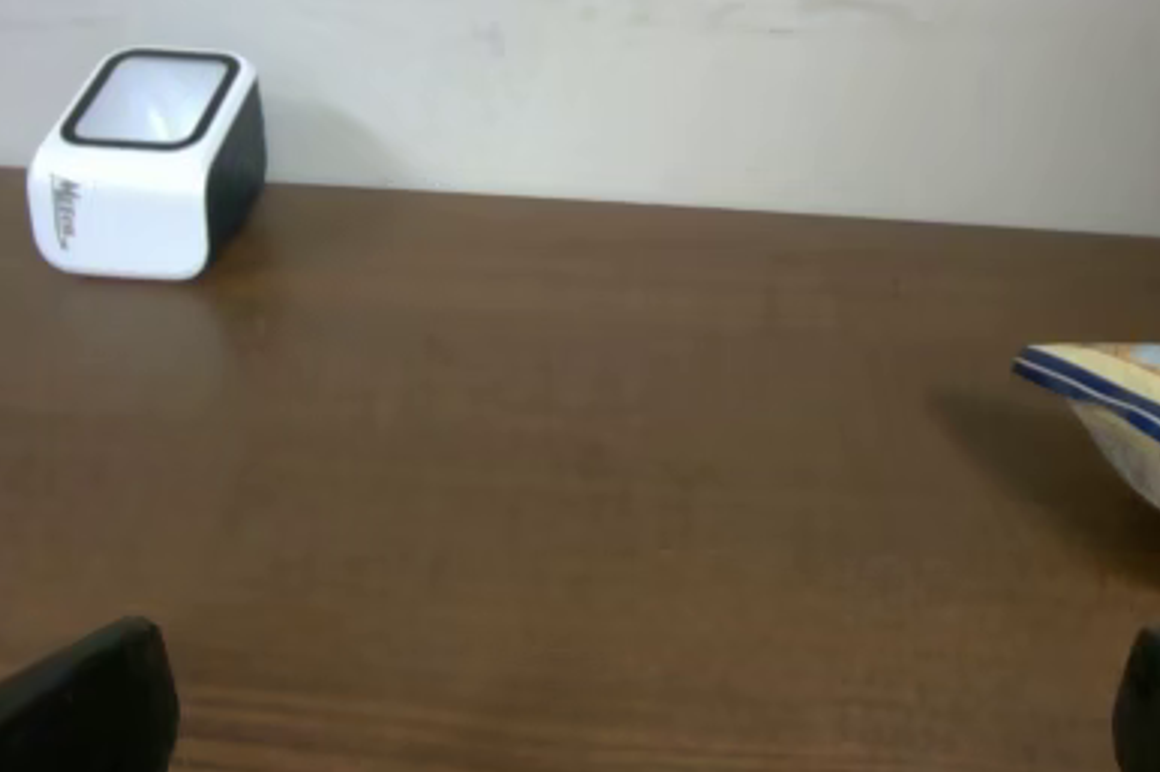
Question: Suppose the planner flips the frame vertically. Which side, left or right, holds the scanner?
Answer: left

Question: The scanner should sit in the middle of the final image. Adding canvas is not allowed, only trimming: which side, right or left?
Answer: right

